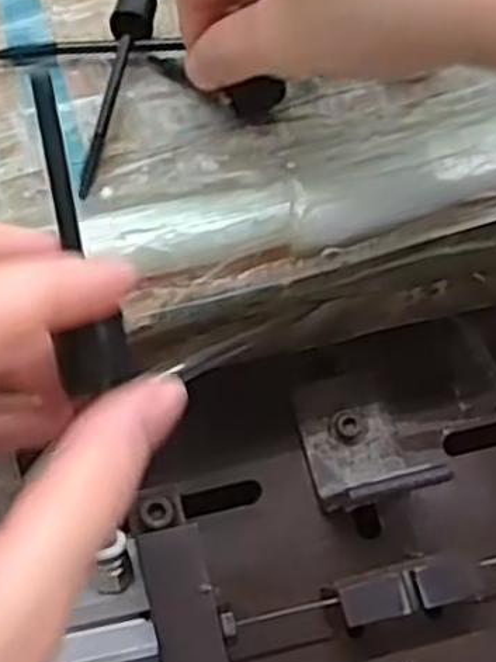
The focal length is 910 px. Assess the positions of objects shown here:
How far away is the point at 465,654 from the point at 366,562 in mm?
49

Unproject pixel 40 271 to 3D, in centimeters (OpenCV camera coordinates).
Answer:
(-3.6, -1.0, 15.5)

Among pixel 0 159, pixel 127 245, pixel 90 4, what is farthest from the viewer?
pixel 90 4

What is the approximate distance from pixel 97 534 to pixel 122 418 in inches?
0.90

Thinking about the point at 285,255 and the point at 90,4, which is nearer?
the point at 285,255

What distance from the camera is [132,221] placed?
0.897ft

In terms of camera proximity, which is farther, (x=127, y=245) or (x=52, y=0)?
(x=52, y=0)

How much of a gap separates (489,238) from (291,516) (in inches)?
4.83

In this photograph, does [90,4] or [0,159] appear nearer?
[0,159]

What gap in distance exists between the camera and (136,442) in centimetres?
17.1

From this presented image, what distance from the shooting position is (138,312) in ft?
0.90

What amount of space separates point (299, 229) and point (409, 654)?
166 millimetres

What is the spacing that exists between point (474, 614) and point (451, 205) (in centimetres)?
15.3

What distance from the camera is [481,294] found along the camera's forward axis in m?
0.38

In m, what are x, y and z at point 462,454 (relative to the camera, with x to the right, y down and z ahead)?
(0.082, 0.048, 0.359)

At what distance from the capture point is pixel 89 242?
0.27 m

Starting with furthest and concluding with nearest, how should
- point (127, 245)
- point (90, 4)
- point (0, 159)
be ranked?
1. point (90, 4)
2. point (0, 159)
3. point (127, 245)

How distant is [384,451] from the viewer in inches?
13.80

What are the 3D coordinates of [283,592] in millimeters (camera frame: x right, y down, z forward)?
(13, 98, 337)

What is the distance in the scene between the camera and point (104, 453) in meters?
0.16

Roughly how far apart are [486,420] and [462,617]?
77mm

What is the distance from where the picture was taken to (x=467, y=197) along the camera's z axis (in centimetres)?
29.5

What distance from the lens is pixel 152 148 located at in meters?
0.31
